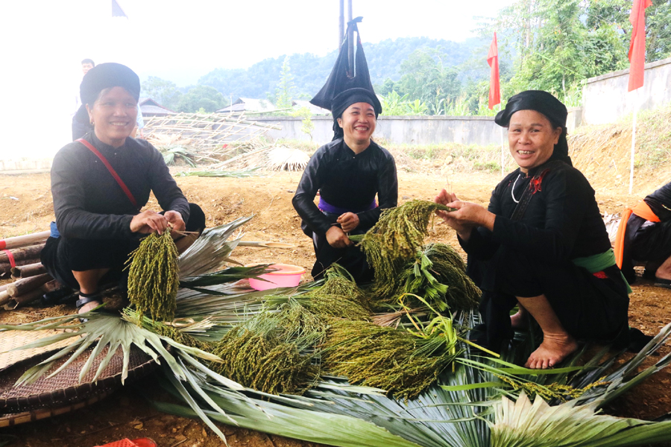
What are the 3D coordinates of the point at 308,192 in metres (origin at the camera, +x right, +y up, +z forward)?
(-0.20, 0.23, 3.30)

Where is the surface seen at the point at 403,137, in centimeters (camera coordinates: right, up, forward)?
(251, 317, 1662)

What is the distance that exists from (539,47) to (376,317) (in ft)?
62.2

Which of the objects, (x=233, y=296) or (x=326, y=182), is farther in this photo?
(x=326, y=182)

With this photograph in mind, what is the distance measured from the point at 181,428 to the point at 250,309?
83cm

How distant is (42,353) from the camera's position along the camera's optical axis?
2.02m

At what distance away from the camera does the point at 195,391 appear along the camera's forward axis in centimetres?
198

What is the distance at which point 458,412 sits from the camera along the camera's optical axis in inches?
67.9

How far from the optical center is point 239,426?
1.79 m

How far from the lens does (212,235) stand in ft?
10.2

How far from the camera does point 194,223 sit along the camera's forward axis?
301 centimetres

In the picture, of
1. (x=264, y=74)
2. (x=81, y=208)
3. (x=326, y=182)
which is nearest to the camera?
(x=81, y=208)

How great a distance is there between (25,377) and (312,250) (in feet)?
11.4

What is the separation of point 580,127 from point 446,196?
12395 mm

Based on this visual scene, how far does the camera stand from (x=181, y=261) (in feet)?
9.28

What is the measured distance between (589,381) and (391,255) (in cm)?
106

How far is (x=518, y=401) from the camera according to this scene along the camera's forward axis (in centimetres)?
160

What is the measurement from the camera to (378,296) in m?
2.83

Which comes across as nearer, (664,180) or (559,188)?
(559,188)

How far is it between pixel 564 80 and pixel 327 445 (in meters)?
17.6

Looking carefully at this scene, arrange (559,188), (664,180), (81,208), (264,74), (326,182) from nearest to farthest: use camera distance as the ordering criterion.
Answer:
(559,188) → (81,208) → (326,182) → (664,180) → (264,74)

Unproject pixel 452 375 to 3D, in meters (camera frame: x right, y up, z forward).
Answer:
(0.52, -0.67, 1.98)

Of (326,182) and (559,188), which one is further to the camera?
(326,182)
